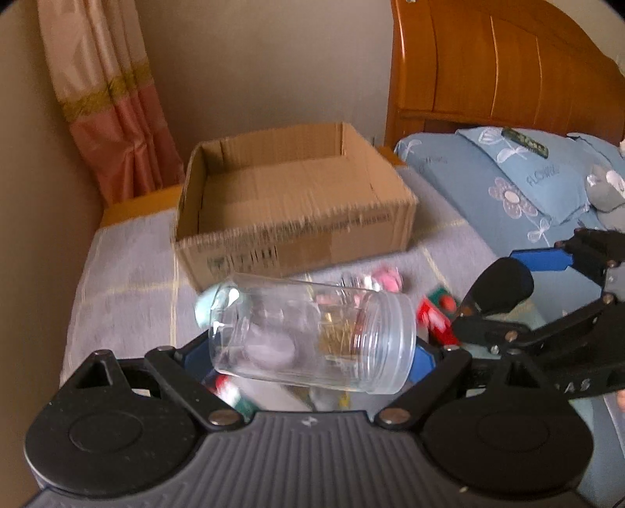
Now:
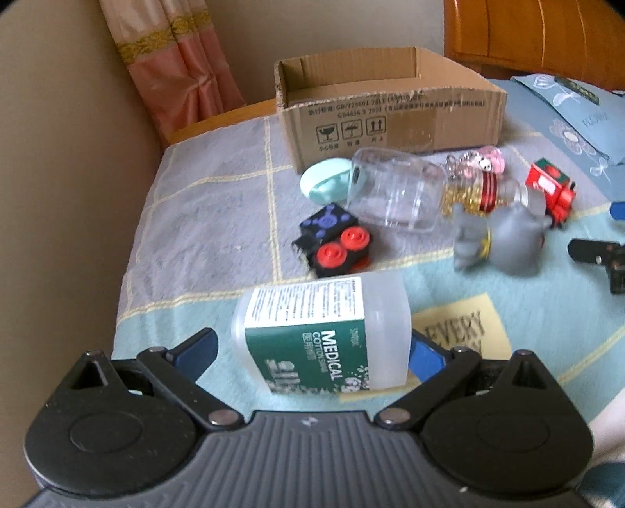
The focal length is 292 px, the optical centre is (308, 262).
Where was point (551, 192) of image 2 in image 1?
[440, 327]
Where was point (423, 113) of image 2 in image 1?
[316, 237]
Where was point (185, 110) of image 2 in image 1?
[122, 172]
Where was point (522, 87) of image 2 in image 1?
[466, 142]
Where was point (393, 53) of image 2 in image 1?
[317, 131]
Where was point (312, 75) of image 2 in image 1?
[232, 158]
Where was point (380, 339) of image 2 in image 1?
hidden
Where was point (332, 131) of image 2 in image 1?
[223, 262]
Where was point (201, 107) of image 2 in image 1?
[137, 171]
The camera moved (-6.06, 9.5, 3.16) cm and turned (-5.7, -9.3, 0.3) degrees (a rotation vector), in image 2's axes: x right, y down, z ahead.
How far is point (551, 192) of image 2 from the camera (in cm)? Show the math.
Match in image 1: (440, 327)
Lens distortion: too large to triangulate
Depth by eye ≈ 18.4 cm
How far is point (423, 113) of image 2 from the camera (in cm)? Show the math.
Match in image 1: (316, 237)
Lens distortion: too large to triangulate
Depth by eye ≈ 24.6 cm
